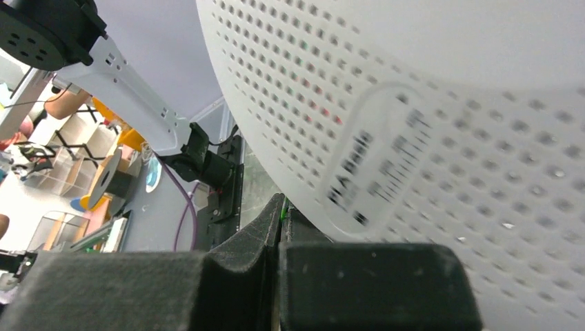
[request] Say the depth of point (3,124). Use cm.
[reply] 79.0 centimeters
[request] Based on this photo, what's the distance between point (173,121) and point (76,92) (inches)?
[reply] 24.9 inches
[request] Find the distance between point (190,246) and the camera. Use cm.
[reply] 60.1 centimeters
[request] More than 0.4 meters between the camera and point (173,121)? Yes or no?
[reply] yes
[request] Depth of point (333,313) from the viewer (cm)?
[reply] 3.0 centimeters
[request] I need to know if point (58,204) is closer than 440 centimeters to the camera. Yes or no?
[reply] yes
